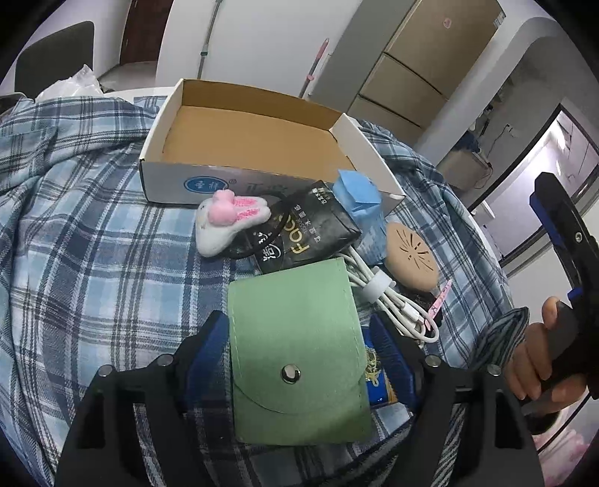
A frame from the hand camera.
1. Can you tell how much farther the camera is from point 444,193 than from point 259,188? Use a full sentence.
Along the optical axis, point 444,193 is offset behind point 259,188 by 14.4 centimeters.
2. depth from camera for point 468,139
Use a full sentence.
The distance between the lens and point 468,139 is 124.3 centimeters.
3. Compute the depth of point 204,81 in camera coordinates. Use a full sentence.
Point 204,81 sits 20.7 centimeters from the camera.
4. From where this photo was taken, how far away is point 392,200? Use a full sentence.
The depth at point 392,200 is 21.7 centimeters.
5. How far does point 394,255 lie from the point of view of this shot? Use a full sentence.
Along the camera's viewing axis, point 394,255 is 18.6 centimeters out.
